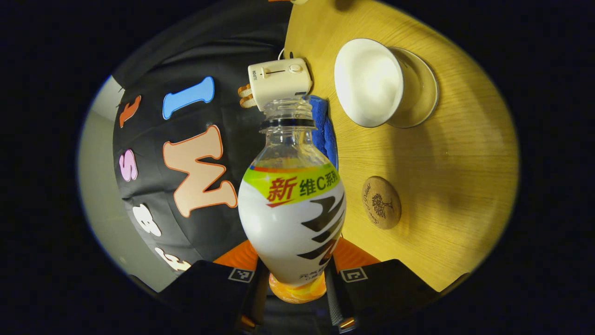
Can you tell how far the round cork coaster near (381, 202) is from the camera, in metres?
approx. 0.220 metres

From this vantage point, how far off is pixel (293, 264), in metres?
approx. 0.073 metres

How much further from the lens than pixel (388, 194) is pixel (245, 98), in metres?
approx. 0.239 metres

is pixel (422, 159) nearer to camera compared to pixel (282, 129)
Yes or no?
no

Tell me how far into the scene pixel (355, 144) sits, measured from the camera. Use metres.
approx. 0.272 metres

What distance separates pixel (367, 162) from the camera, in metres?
approx. 0.246 metres

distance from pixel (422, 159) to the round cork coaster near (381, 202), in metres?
approx. 0.123 metres

